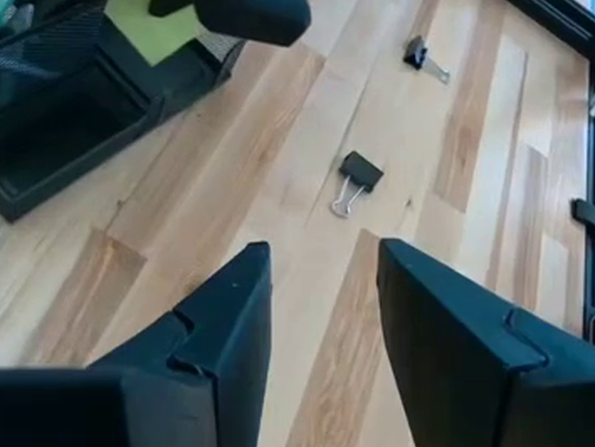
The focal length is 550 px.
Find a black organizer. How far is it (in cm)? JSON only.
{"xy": [32, 108], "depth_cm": 35.1}
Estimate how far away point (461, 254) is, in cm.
47.1
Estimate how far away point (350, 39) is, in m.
0.546
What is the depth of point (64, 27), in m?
0.307
